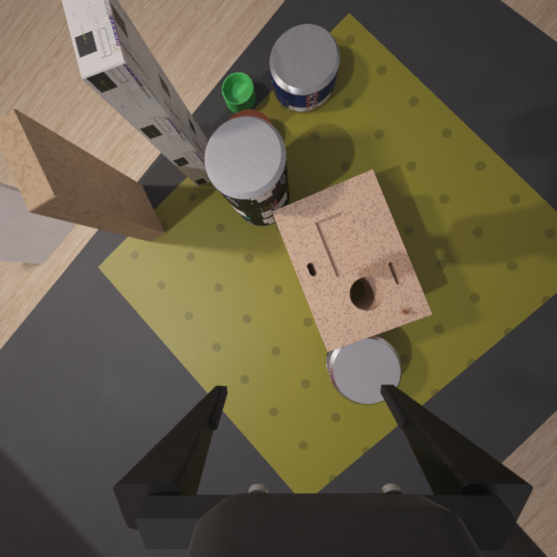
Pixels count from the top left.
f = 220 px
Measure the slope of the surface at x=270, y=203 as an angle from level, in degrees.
90
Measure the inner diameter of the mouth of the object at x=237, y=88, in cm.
3.9
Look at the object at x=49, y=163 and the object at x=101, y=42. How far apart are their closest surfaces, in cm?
7.2
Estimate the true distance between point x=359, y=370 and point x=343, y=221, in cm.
17.3
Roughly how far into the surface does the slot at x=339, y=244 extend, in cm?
0.4
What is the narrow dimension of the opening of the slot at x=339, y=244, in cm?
3.0
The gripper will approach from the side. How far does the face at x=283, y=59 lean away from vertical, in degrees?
90
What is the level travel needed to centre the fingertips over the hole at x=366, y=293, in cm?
8.0
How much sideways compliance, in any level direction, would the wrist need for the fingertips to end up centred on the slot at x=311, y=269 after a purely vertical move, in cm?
6.6
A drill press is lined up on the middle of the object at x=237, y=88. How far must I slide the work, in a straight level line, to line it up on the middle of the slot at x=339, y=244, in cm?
24.7
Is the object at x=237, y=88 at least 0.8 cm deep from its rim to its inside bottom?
Yes
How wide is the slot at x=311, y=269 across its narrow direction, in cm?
0.8
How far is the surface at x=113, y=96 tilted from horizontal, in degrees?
90
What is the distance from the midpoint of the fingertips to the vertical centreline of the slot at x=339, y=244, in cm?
10.0
